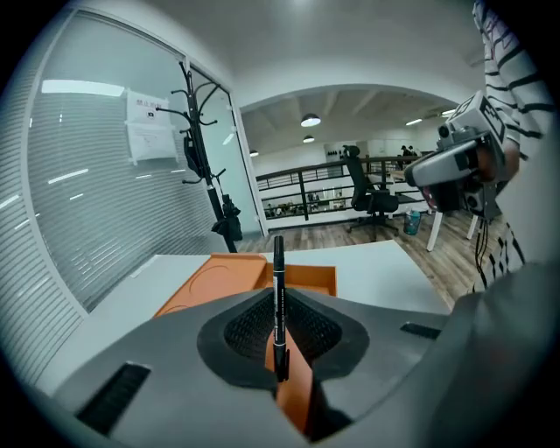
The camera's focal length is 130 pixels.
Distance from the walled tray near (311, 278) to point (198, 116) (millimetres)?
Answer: Approximately 921 millimetres.
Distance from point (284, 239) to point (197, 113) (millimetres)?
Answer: Approximately 1775 millimetres.
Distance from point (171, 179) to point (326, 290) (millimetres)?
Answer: Approximately 994 millimetres.
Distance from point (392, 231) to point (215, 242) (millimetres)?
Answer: Approximately 2104 millimetres.
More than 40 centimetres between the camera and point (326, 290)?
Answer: No.
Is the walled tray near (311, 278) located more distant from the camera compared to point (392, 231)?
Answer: No.
